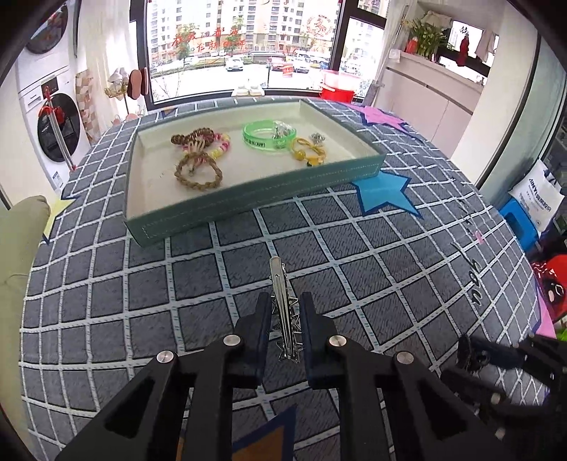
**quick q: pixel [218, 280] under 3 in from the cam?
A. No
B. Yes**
A. No

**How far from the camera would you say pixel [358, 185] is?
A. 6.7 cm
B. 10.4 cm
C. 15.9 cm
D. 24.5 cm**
D. 24.5 cm

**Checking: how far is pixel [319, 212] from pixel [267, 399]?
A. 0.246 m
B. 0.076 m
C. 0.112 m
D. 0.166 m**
D. 0.166 m

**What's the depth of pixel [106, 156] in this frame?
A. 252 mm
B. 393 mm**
A. 252 mm

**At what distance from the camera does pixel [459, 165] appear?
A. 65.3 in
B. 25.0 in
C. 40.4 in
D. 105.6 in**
C. 40.4 in

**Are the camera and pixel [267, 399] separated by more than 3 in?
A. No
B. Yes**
B. Yes

